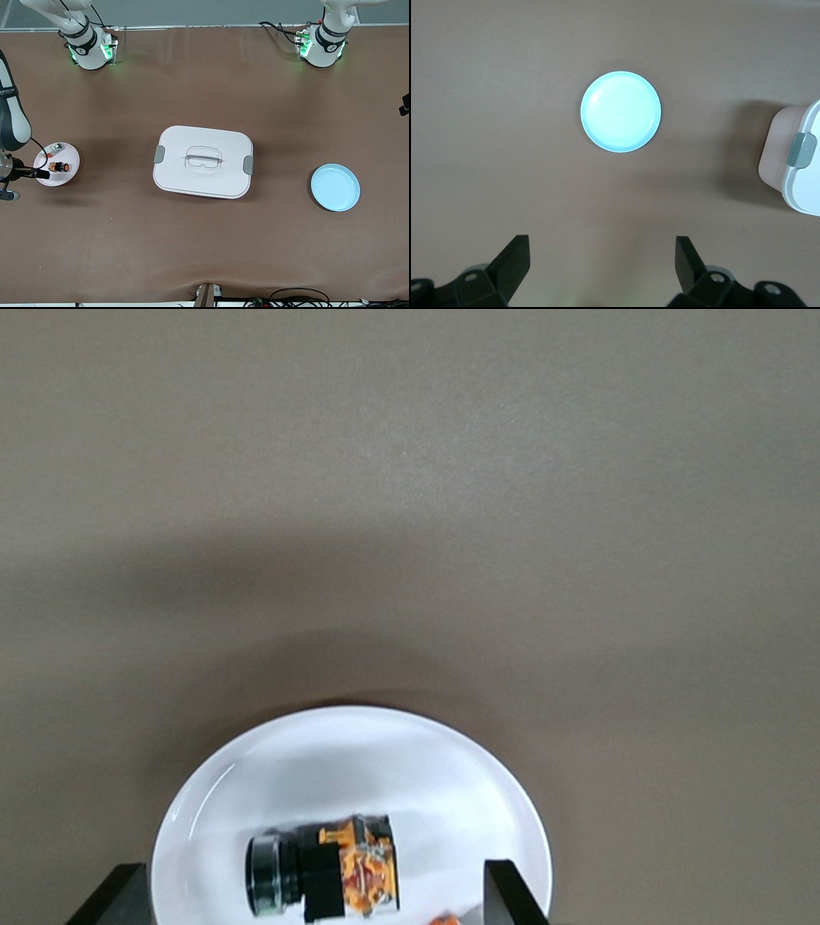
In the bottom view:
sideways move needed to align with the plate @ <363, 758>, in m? About 0.017 m to the right, I think.
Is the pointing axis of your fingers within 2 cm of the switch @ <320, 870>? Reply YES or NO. NO
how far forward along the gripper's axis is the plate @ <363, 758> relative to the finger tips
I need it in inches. Looks like 4.1 in.
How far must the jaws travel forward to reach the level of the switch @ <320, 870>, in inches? 3.2 in from the fingertips.
